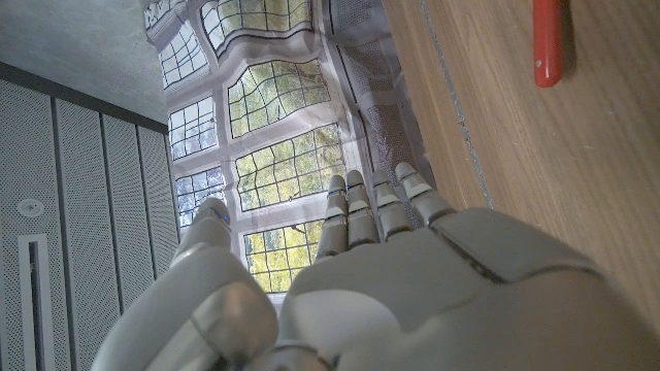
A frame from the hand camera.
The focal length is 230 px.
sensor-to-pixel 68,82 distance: 118.4 centimeters.
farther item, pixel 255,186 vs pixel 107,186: Pixel 107,186.
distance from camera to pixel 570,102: 16.9 centimeters.
